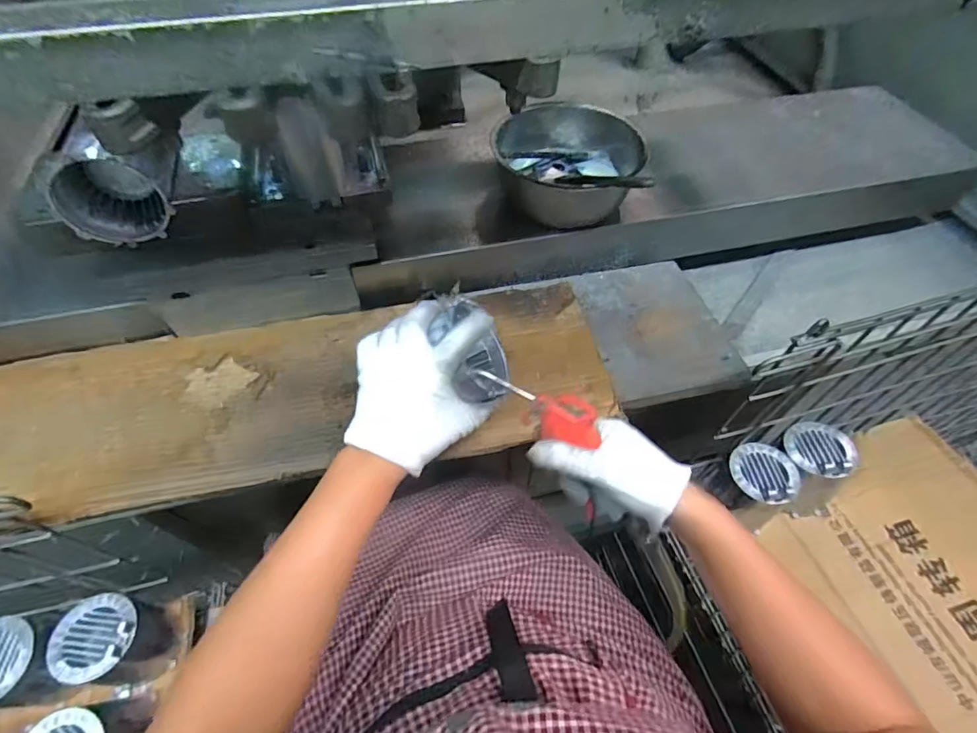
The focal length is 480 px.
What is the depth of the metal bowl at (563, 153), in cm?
62.7
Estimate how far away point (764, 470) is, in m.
0.62
